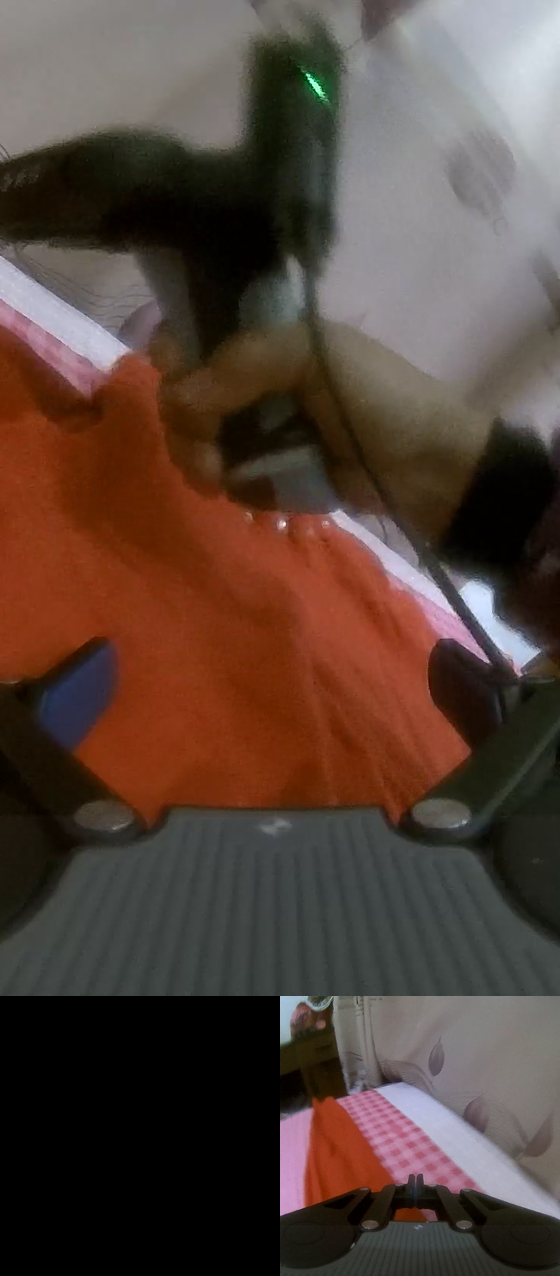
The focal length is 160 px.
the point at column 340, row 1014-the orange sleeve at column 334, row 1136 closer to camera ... the orange sleeve at column 334, row 1136
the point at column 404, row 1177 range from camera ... 10 in
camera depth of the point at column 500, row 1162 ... 11 in
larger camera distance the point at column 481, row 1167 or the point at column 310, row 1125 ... the point at column 310, row 1125
